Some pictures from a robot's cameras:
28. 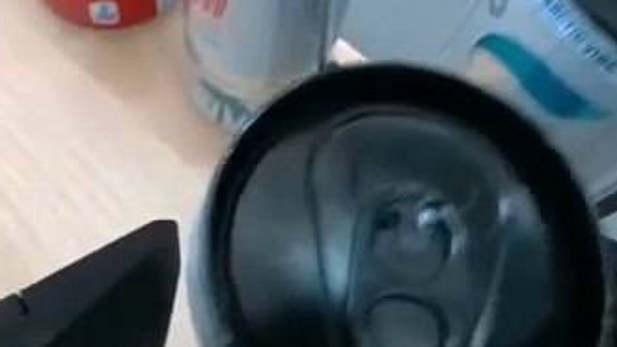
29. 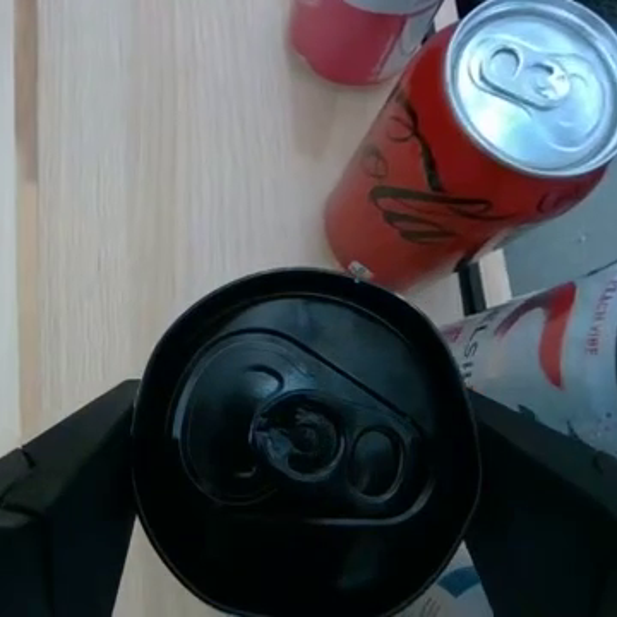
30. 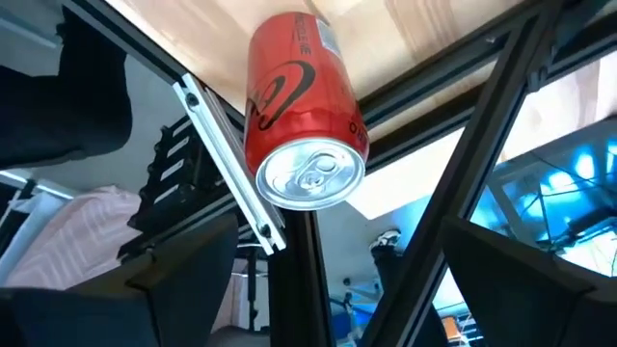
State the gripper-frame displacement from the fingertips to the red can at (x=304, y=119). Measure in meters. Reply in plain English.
0.01 metres to the left, 0.03 metres up and 0.04 metres forward, gripper frame.
